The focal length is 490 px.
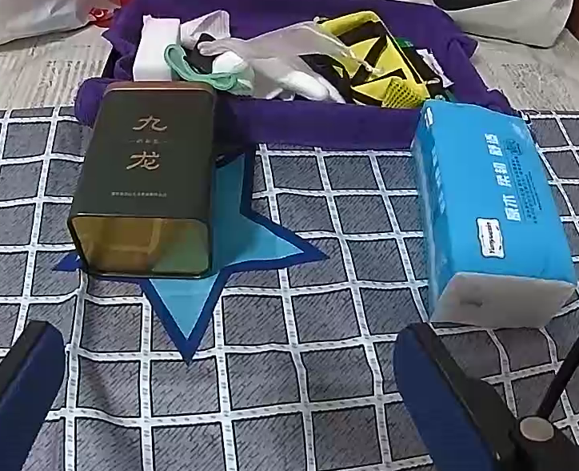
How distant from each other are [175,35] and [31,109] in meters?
0.14

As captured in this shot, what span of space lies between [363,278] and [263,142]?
0.13 metres

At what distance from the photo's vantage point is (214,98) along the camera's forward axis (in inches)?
12.53

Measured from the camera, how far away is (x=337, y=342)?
28.3 centimetres

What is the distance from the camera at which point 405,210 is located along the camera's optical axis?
35.6 centimetres

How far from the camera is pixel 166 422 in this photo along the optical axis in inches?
9.61

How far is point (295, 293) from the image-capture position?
303mm

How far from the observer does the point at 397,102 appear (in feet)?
1.29

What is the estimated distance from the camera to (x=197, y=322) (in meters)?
0.28

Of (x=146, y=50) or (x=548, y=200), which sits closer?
(x=548, y=200)

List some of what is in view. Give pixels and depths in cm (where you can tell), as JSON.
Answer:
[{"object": "yellow-black mesh pouch", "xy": [374, 58]}, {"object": "checked bedspread", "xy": [238, 443], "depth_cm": 24.3}, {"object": "blue tissue pack", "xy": [490, 211], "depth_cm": 28.2}, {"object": "dark tin", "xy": [150, 183], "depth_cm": 26.3}, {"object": "purple cloth", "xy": [302, 122], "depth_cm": 36.1}]

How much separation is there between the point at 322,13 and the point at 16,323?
1.401 ft

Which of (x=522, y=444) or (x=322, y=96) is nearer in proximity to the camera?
(x=522, y=444)

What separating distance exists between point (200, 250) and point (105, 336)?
0.08m

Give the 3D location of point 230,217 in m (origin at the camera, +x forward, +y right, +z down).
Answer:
(0.333, -0.040, -0.012)

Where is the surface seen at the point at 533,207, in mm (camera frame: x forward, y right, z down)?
(286, 157, -15)

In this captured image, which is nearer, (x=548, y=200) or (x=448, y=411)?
(x=448, y=411)

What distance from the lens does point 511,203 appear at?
0.941 feet
